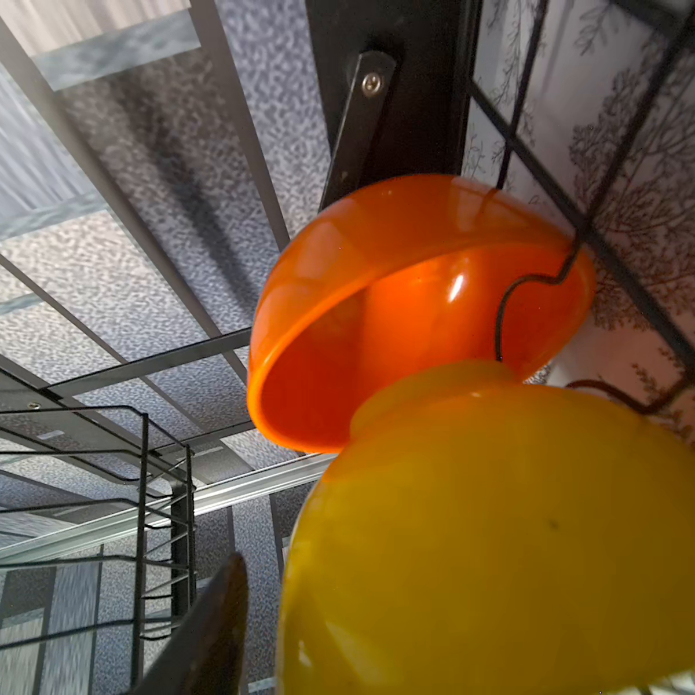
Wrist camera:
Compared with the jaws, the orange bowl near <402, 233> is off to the right.
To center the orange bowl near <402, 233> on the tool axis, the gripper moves 1.7 cm right and 7.0 cm up.
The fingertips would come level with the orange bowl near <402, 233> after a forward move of 2.9 cm.
